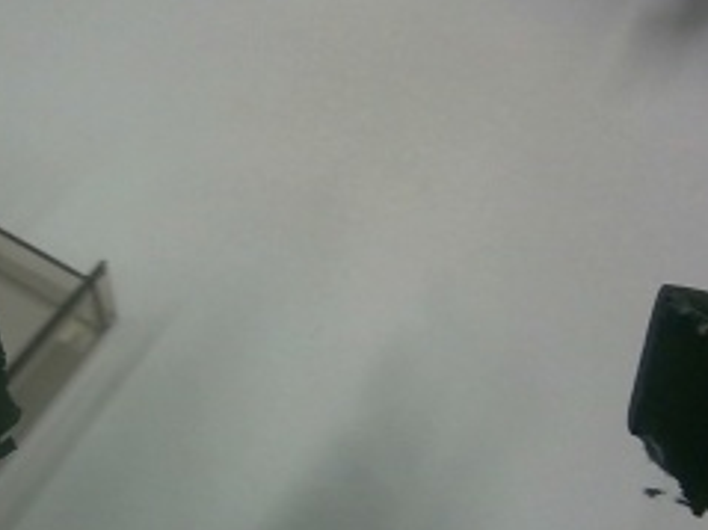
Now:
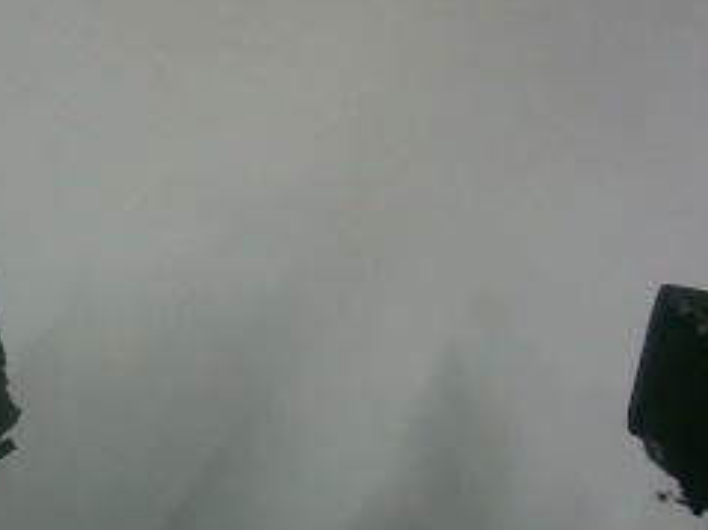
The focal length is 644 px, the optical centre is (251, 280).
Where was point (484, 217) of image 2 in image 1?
[621, 345]
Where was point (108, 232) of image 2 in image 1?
[292, 358]
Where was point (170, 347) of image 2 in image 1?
[363, 475]
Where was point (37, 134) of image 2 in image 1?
[212, 254]
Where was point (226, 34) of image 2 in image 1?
[367, 147]
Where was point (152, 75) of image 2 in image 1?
[306, 192]
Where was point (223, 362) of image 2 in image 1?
[411, 490]
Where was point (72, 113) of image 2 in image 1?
[241, 233]
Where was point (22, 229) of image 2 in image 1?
[216, 354]
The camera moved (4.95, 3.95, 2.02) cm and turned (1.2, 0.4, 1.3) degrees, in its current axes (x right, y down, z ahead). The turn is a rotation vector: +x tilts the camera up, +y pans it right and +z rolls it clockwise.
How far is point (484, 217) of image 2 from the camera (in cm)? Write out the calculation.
Match in image 1: (621, 345)
Lens distortion: small
With the camera's turn undone = (621, 345) rotated by (-1.2, -0.4, -1.3) degrees = (617, 350)
Parallax in x = 617 - 484 = 133 px
Pixels from centre = 617 - 251 = 366 px
Depth = (focal length × move right - pixels from centre × move ahead) / parallax = (644 × 4.95 - 366 × 2.02) / 133 = (3187.8 - 739.32) / 133 = 2448.48 / 133 = 18.4 cm
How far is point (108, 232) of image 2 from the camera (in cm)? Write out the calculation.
Match in image 1: (292, 358)
Lens distortion: small
With the camera's turn undone = (292, 358) rotated by (-1.2, -0.4, -1.3) degrees = (290, 371)
Parallax in x = 290 - 108 = 182 px
Pixels from centre = 290 - 251 = 39 px
Depth = (focal length × move right - pixels from centre × move ahead) / parallax = (644 × 4.95 - 39 × 2.02) / 182 = (3187.8 - 78.78) / 182 = 3109.02 / 182 = 17.1 cm
